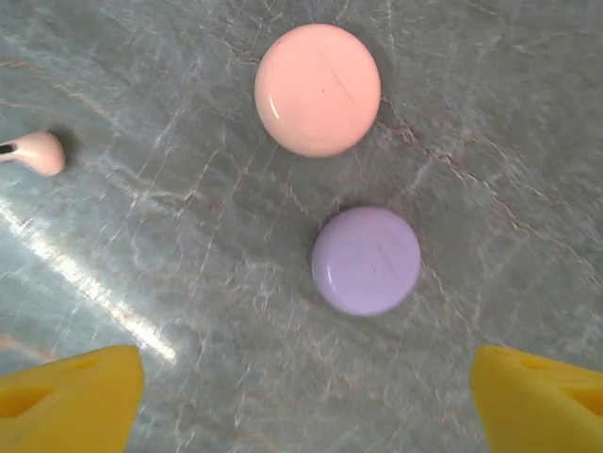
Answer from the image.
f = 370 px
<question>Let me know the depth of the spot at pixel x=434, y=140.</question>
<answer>About 0.171 meters.</answer>
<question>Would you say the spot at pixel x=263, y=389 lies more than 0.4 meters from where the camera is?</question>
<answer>No.</answer>
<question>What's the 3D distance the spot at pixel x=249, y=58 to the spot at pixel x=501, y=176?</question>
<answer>About 0.132 meters.</answer>
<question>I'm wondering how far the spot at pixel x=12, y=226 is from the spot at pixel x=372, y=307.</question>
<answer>About 0.153 meters.</answer>
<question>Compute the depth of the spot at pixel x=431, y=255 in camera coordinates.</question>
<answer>About 0.184 meters.</answer>
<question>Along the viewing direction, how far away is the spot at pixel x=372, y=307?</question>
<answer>About 0.163 meters.</answer>
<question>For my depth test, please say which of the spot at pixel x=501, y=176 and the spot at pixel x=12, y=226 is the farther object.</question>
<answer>The spot at pixel x=501, y=176.</answer>
